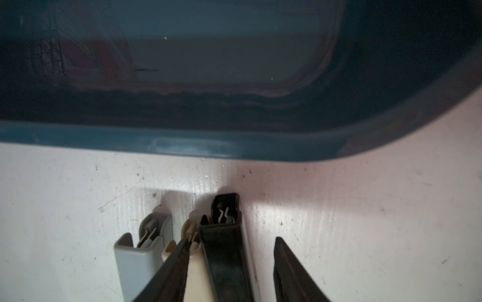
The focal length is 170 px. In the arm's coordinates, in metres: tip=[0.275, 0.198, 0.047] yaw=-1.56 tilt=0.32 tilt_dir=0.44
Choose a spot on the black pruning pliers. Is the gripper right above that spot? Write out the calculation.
Black pruning pliers: at (226, 264)
Going straight down, the gripper lands at: (236, 240)
Error right in the picture ≈ -0.006 m
Error up in the picture ≈ -0.016 m
Picture right, in the arm's axes = (cos(yaw), sin(yaw)) = (cos(-1.56), sin(-1.56)) = (0.011, -1.000)
Picture up, in the arm's axes = (-sin(yaw), cos(yaw)) = (1.000, 0.011)
Move = error right × picture right + error up × picture up = -0.006 × (0.011, -1.000) + (-0.016) × (1.000, 0.011) = (-0.016, 0.006) m
Target = tip + move = (0.275, 0.198) + (-0.016, 0.006) = (0.259, 0.204) m
Length of the move = √((-0.016)² + 0.006²) = 0.017 m
Lined up (within 0.02 m)? 0.017 < 0.02, so yes
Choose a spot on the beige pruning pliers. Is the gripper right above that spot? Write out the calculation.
Beige pruning pliers: at (194, 274)
Going straight down, the gripper lands at: (236, 240)
Error right in the picture ≈ -0.027 m
Error up in the picture ≈ -0.026 m
Picture right, in the arm's axes = (cos(yaw), sin(yaw)) = (cos(-1.56), sin(-1.56)) = (0.011, -1.000)
Picture up, in the arm's axes = (-sin(yaw), cos(yaw)) = (1.000, 0.011)
Move = error right × picture right + error up × picture up = -0.027 × (0.011, -1.000) + (-0.026) × (1.000, 0.011) = (-0.026, 0.027) m
Target = tip + move = (0.275, 0.198) + (-0.026, 0.027) = (0.249, 0.225) m
Length of the move = √((-0.026)² + 0.027²) = 0.037 m
Lined up (within 0.02 m)? 0.037 ≥ 0.02, so no
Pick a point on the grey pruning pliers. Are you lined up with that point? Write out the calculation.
Grey pruning pliers: at (135, 264)
Going straight down, the gripper lands at: (236, 240)
Error right in the picture ≈ -0.066 m
Error up in the picture ≈ -0.022 m
Picture right, in the arm's axes = (cos(yaw), sin(yaw)) = (cos(-1.56), sin(-1.56)) = (0.011, -1.000)
Picture up, in the arm's axes = (-sin(yaw), cos(yaw)) = (1.000, 0.011)
Move = error right × picture right + error up × picture up = -0.066 × (0.011, -1.000) + (-0.022) × (1.000, 0.011) = (-0.023, 0.066) m
Target = tip + move = (0.275, 0.198) + (-0.023, 0.066) = (0.252, 0.264) m
Length of the move = √((-0.023)² + 0.066²) = 0.070 m
Lined up (within 0.02 m)? 0.070 ≥ 0.02, so no
